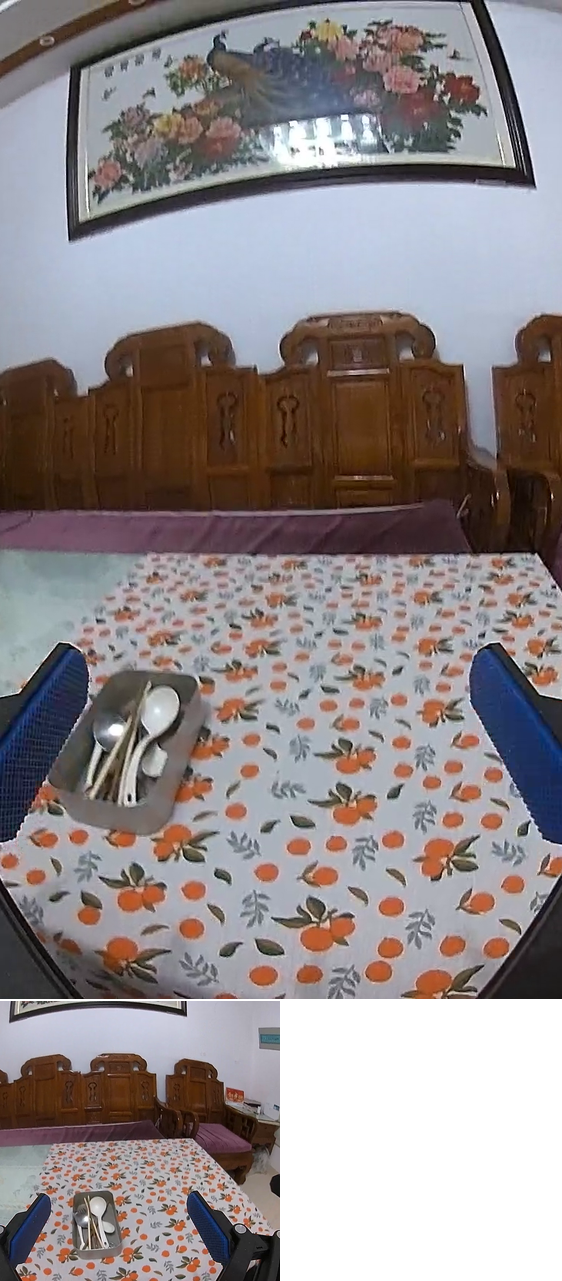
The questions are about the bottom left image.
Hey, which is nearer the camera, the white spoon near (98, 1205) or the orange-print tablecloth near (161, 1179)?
The white spoon

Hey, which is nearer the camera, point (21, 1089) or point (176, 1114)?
Point (176, 1114)

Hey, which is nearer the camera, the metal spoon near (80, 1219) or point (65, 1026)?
The metal spoon near (80, 1219)

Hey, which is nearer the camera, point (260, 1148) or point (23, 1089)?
Point (23, 1089)

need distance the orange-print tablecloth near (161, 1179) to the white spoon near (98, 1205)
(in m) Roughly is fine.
~0.3 meters

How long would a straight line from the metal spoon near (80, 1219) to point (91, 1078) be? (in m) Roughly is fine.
~1.3 meters

